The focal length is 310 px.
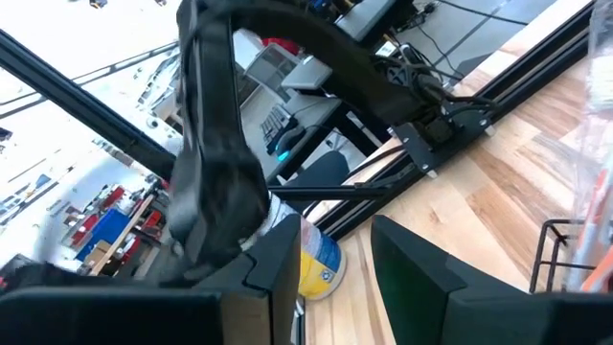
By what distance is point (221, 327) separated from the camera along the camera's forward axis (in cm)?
3.6

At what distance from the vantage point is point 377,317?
1.369 feet

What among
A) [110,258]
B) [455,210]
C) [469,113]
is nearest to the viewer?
[455,210]

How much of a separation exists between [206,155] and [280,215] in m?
0.267

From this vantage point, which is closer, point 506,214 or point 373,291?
point 506,214

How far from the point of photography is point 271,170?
955mm

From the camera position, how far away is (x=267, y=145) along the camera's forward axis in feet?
3.548

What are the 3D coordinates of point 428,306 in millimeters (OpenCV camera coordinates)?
(26, 28, 65)

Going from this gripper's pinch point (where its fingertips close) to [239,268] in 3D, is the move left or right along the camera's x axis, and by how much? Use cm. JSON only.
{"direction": "left", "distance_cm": 2.5}

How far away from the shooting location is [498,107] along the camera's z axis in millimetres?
473

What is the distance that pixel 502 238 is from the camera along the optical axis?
14.10 inches

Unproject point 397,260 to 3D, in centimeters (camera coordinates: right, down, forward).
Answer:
(2.3, 2.2, 8.0)

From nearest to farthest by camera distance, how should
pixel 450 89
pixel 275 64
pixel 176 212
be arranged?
pixel 176 212, pixel 450 89, pixel 275 64

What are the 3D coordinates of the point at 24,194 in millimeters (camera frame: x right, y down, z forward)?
(-3597, 260, 3927)

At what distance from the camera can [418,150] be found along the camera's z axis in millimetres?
541

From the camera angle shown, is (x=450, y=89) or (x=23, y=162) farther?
(x=23, y=162)

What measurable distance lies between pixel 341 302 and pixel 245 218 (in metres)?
0.339

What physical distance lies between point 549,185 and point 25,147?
530.4cm

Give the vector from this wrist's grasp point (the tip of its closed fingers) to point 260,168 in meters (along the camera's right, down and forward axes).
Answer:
(-0.046, -0.023, 0.131)

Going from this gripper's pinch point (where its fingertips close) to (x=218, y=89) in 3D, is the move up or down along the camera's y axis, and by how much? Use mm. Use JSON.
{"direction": "up", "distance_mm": 85}

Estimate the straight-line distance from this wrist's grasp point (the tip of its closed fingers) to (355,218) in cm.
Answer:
47.6

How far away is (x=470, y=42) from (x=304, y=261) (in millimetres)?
2574

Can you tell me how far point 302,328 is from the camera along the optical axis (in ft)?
1.678

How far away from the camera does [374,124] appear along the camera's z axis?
3.279ft

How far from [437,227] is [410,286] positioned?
40.2 centimetres

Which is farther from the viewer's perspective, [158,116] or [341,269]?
[158,116]

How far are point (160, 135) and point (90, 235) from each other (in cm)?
166.3
